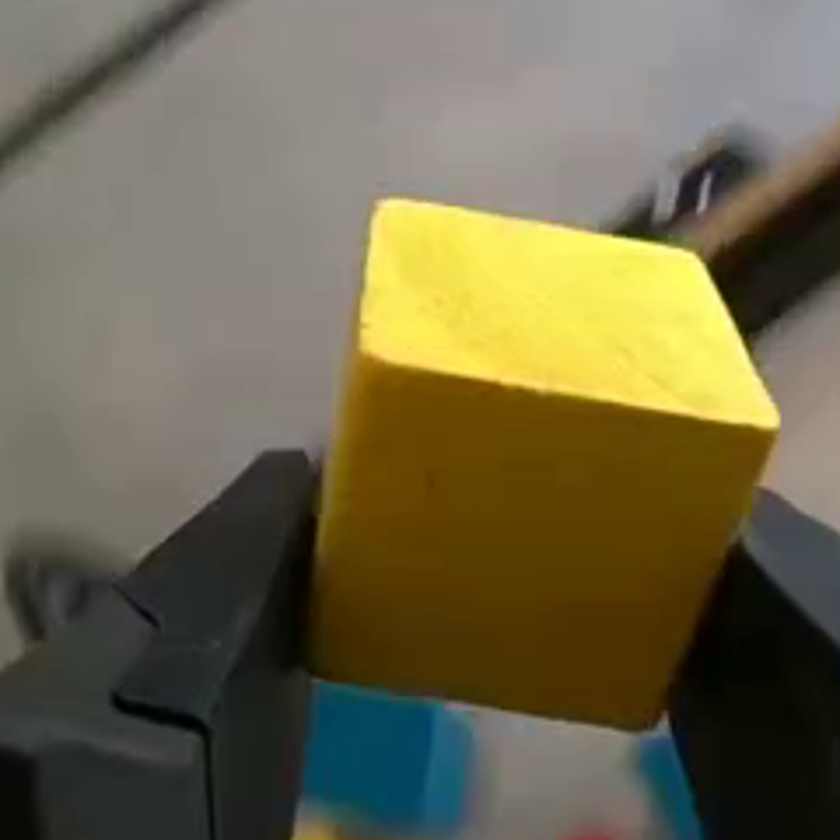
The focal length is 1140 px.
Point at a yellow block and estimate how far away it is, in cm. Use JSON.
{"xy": [554, 442], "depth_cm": 7.9}
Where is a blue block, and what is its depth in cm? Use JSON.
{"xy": [390, 743], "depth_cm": 24.3}
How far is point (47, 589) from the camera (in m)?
0.289
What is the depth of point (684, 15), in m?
1.376
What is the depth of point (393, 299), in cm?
8.7
